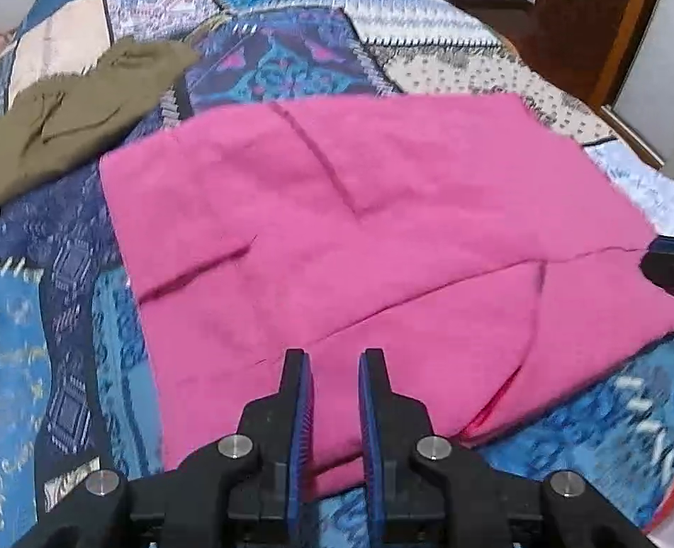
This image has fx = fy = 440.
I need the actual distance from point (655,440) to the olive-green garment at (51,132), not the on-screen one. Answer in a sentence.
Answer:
The segment joining point (655,440) and the olive-green garment at (51,132) has a length of 50.2 cm.
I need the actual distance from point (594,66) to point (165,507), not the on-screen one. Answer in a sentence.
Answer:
The segment joining point (594,66) and point (165,507) has a length of 228.9 cm.
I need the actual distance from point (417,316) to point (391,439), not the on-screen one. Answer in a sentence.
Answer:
The segment joining point (417,316) and point (391,439) has a length of 6.1 cm.
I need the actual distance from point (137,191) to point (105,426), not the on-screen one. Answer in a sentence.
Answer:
The segment joining point (137,191) and point (105,426) has a length of 10.4 cm.
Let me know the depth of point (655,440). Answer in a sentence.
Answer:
Point (655,440) is at a depth of 12.3 cm.
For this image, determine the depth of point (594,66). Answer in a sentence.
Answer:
Point (594,66) is at a depth of 166.2 cm.
